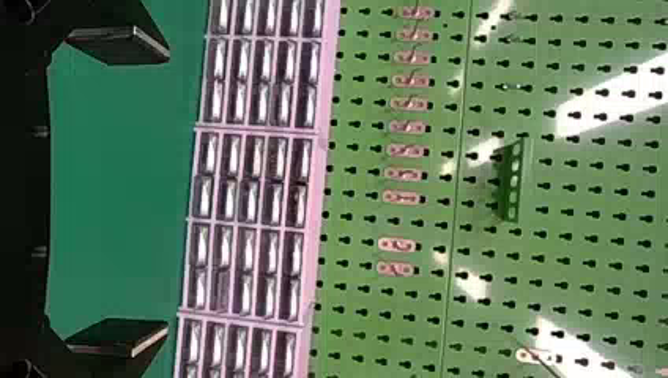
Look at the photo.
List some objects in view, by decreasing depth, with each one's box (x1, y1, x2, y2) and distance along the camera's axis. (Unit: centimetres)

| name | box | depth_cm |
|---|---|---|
| green pegboard | [312, 0, 668, 378] | 71.2 |
| green bracket | [493, 139, 526, 222] | 67.0 |
| pink storage rack | [173, 0, 340, 378] | 58.8 |

